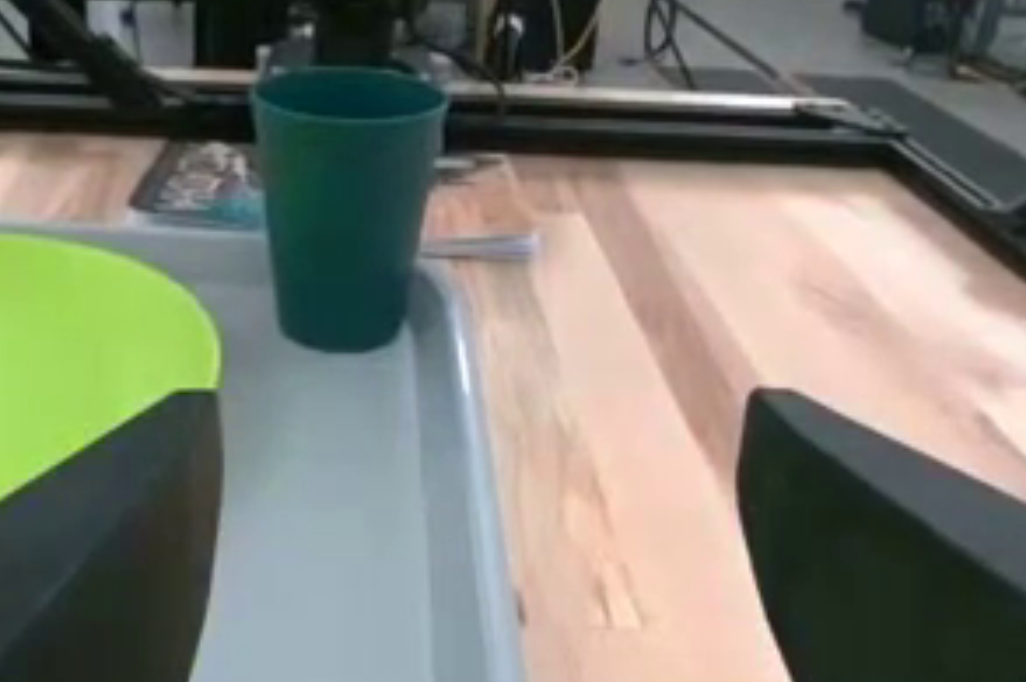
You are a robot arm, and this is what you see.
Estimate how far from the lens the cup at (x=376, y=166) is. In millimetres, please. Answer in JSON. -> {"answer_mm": 443}
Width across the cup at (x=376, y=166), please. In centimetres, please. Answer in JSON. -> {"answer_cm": 6.5}
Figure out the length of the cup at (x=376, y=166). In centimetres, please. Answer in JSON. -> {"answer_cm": 12.2}
